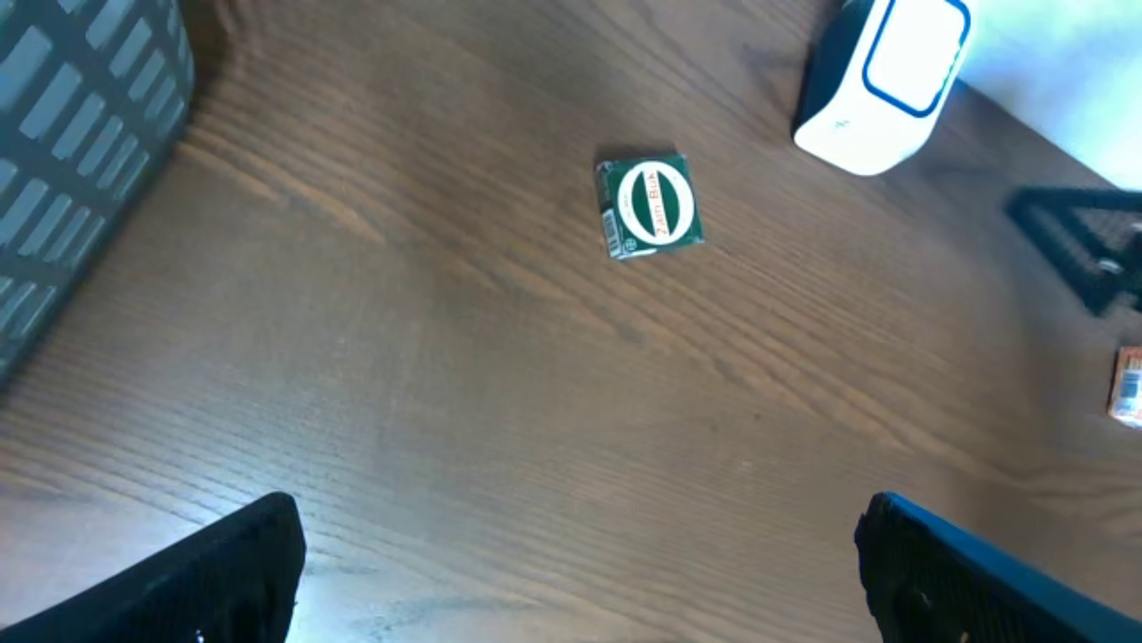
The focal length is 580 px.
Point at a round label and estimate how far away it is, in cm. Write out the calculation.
Pixel: (655, 195)
Edges: (637, 165), (675, 242)
Apparent span = √((675 − 637)² + (242 − 165)²) = 86 px
True span ≈ 5.8 cm
Distance from the camera = focal length × true span / apparent span = 580 × 5.8 / 86 = 39.1 cm
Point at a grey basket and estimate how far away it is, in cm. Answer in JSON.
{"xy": [97, 61], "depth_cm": 20.0}
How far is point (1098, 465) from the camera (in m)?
0.56
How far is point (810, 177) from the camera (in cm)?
47.2
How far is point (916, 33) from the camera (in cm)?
41.3
